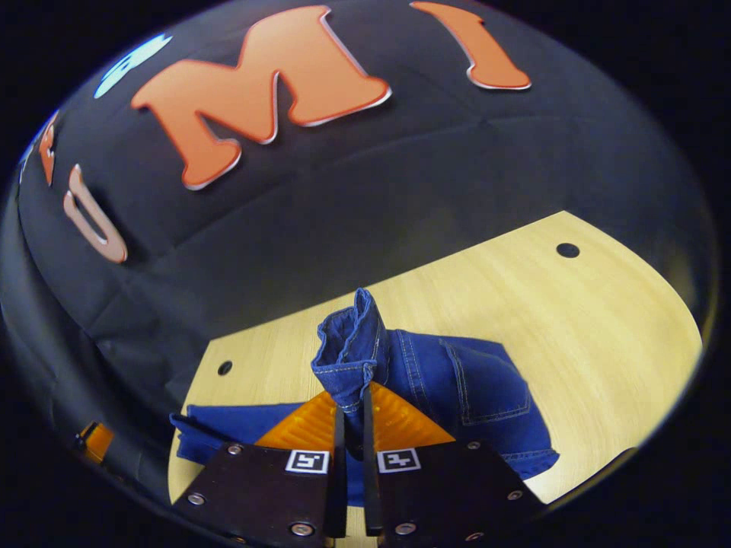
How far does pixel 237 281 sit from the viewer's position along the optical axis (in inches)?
18.96

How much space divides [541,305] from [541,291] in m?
0.040

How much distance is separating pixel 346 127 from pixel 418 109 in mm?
121

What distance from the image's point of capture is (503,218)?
0.475m

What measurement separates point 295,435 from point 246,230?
0.404 m

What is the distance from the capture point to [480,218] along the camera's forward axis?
46.5cm

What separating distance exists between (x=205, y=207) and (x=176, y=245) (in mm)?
134

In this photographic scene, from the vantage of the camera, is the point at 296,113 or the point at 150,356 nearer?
the point at 296,113

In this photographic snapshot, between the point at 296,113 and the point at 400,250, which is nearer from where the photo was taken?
the point at 296,113

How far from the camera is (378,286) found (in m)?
0.554

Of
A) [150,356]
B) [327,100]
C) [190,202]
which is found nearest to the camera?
[327,100]

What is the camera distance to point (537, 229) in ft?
1.641

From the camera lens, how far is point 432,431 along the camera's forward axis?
0.082 metres

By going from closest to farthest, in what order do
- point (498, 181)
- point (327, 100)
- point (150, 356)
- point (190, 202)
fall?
point (327, 100), point (190, 202), point (498, 181), point (150, 356)

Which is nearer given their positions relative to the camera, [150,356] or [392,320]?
[392,320]

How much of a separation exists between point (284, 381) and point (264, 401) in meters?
0.064

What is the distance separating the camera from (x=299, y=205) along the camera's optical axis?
1.254ft

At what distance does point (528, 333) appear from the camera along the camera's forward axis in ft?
0.998

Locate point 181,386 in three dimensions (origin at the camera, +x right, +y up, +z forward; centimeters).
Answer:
(-71.7, -50.4, 65.1)

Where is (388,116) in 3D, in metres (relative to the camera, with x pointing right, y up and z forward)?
(0.041, 0.272, 0.297)

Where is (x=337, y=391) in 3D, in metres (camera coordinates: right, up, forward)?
(-0.014, -0.070, 0.113)

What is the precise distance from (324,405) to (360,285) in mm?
446

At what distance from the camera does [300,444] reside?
72 millimetres
